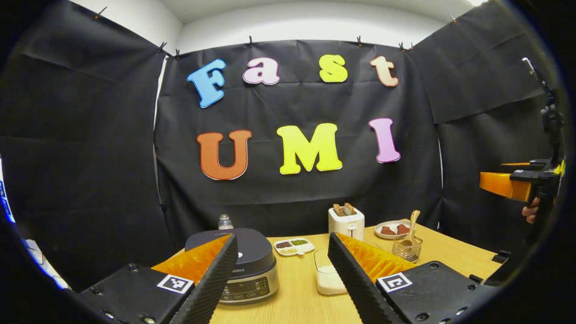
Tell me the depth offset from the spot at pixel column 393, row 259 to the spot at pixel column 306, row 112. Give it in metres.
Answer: 0.899
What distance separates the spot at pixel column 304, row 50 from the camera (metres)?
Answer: 1.029
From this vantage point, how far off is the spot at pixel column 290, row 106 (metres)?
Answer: 0.993
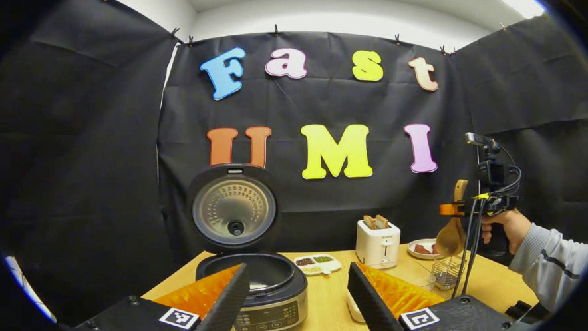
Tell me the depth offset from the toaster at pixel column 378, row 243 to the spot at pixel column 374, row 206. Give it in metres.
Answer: 0.332
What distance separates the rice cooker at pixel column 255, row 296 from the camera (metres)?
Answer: 0.279
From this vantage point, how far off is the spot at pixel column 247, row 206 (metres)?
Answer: 0.465
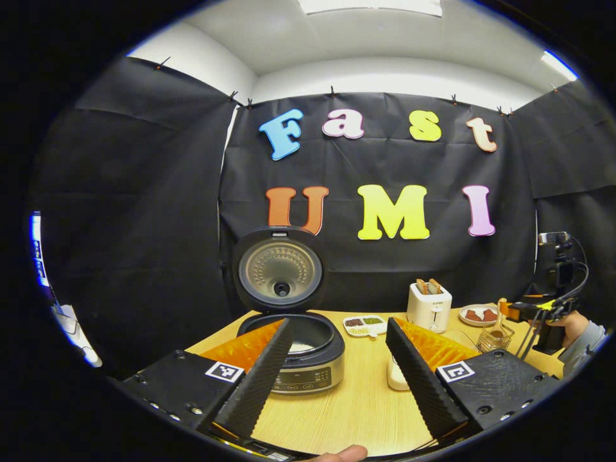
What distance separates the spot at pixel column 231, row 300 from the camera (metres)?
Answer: 0.992
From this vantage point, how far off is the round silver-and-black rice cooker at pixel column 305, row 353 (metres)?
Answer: 0.287
